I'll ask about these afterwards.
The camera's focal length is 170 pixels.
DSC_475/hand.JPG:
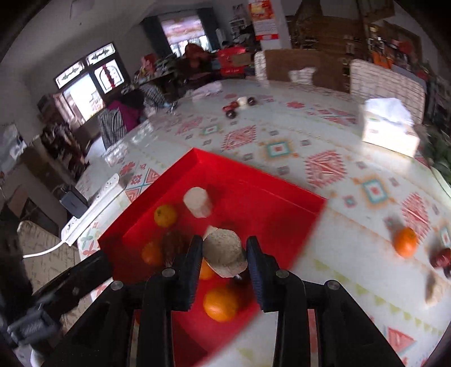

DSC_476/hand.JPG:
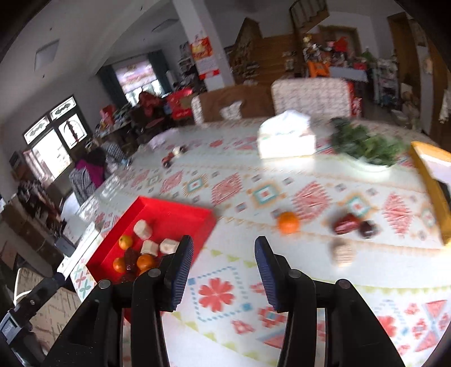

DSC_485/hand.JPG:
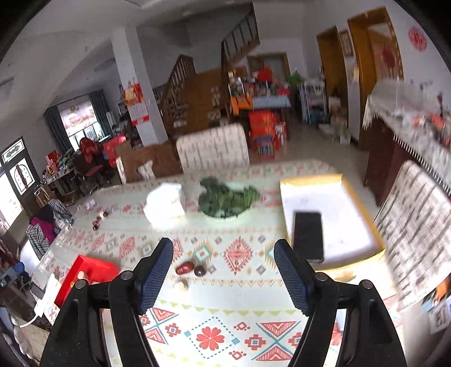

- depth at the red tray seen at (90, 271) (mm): 423
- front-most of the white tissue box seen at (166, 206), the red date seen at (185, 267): red date
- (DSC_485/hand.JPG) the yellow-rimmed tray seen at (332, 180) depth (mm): 496
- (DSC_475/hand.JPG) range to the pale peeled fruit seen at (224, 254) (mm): 109
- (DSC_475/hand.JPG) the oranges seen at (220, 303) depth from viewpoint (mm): 135
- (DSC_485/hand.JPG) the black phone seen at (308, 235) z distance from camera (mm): 374
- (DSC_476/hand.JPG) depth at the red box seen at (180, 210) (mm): 351
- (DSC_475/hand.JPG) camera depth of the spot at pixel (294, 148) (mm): 285
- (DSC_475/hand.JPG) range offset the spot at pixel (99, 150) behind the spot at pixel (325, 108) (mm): 2624
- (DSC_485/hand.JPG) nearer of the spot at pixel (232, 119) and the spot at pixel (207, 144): spot at pixel (207, 144)
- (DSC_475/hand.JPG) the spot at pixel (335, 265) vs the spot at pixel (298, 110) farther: spot at pixel (298, 110)
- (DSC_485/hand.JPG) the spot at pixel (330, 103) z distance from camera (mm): 2723
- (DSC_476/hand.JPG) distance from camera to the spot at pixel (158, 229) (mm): 350
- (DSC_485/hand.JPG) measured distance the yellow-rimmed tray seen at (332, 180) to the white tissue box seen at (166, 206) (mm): 563
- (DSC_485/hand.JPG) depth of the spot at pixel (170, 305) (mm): 321
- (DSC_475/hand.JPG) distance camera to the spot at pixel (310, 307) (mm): 62
